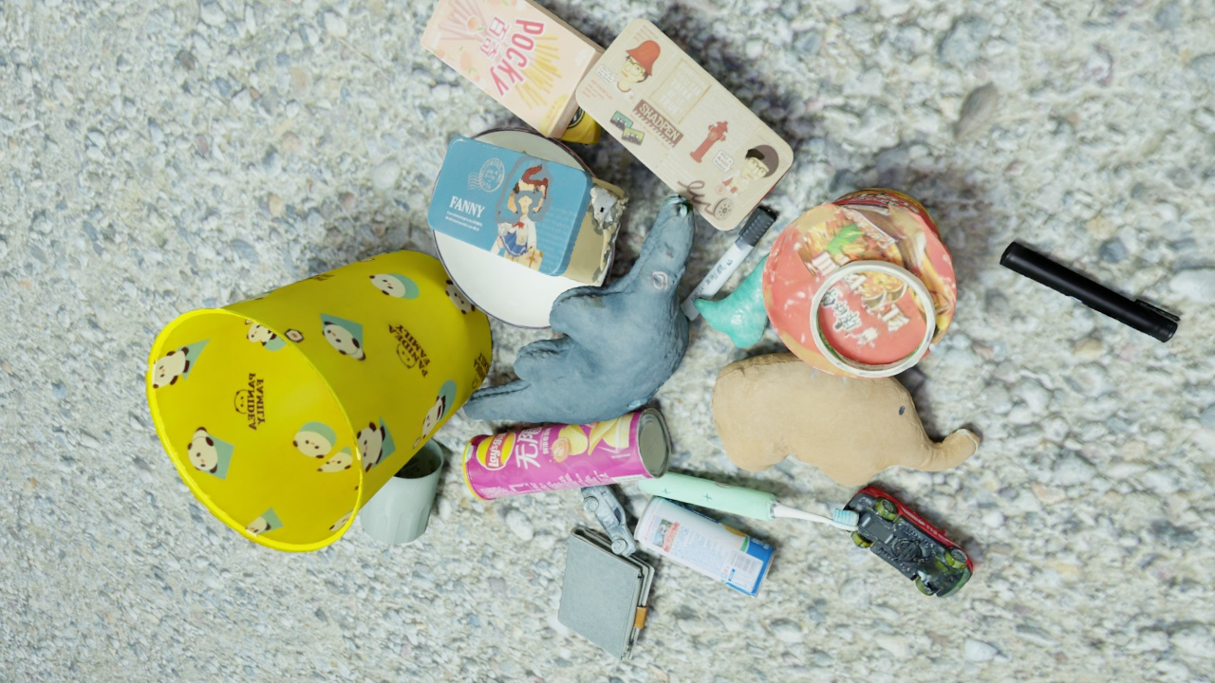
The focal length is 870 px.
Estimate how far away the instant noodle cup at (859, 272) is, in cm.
67.5
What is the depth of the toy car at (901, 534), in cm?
78.1
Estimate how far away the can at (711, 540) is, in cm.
86.7
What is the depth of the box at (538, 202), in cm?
72.0
